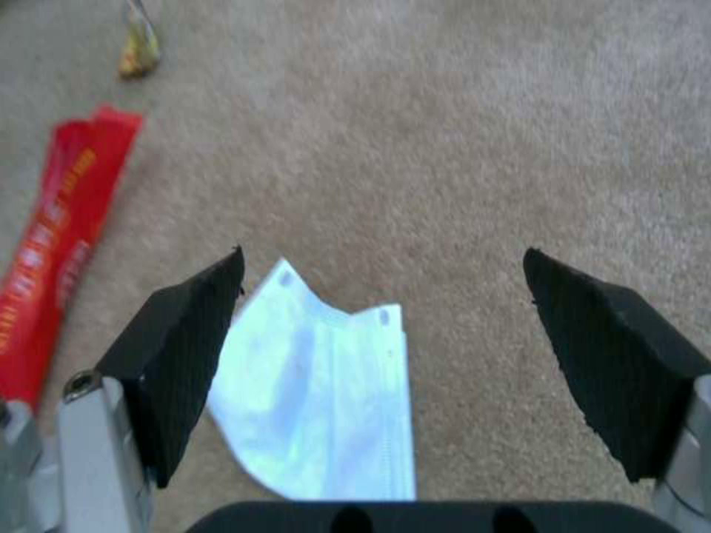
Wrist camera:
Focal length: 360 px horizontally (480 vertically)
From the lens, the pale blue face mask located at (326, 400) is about eight inches away.
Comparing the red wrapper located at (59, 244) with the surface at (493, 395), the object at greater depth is the red wrapper located at (59, 244).
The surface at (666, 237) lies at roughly ten inches from the camera.
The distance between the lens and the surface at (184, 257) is twelve inches.
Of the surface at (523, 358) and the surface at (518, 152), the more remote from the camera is the surface at (518, 152).
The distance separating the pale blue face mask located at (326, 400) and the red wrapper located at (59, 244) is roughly nine inches.
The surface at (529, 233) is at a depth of eleven inches.
